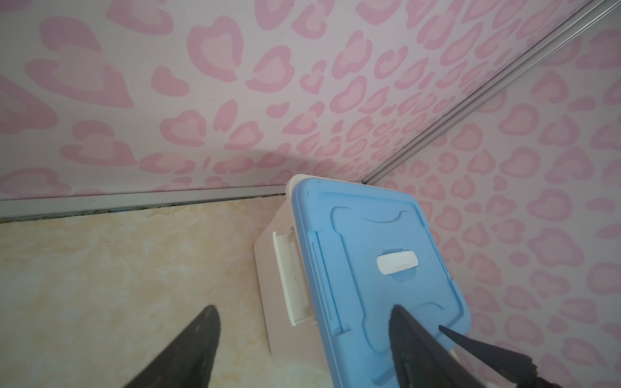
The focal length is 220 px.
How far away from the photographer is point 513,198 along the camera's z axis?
55.1cm

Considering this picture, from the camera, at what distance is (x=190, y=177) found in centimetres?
37.8

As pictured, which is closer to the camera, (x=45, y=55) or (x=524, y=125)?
(x=45, y=55)

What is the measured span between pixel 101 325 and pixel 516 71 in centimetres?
87.9

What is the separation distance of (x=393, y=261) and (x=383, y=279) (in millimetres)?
40

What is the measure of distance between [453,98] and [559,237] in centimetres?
38.7

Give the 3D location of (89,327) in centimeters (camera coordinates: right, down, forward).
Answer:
(-23.3, 13.8, 23.8)

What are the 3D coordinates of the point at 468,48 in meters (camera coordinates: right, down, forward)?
(0.311, -0.252, 0.403)

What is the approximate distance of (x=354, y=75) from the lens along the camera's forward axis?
341mm

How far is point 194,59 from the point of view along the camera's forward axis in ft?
0.73

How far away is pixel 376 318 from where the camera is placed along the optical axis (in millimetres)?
245

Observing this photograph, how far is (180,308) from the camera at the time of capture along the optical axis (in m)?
0.29

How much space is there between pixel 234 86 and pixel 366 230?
0.830 feet

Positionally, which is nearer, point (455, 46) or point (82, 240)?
point (82, 240)

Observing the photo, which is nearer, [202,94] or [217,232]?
[202,94]

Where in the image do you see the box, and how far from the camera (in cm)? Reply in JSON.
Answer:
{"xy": [268, 285], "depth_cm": 33.2}

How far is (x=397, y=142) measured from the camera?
642mm

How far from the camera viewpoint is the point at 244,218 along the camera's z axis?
0.42m
